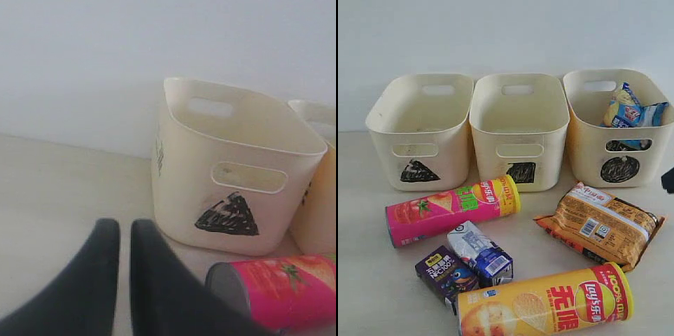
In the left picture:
Is the spot at pixel (117, 41) or is the triangle bin located at (229, 170) the farther one from the camera?

spot at pixel (117, 41)

Is the pink can located at (307, 286) or is the spot at pixel (277, 113) the farther one from the camera?

spot at pixel (277, 113)

Is the spot at pixel (216, 149) or is the spot at pixel (194, 23) the farther one from the camera?

spot at pixel (194, 23)

Is the spot at pixel (270, 325) or is the spot at pixel (28, 165) the farther one from the camera?

spot at pixel (28, 165)

Taking depth into account, what's the distance between the pink can located at (307, 286) and the triangle bin located at (229, 170)? I need it in millimeters. No need to be exact.

137

depth of the spot at pixel (113, 113)
I need it in millimeters. No need to be exact.

652

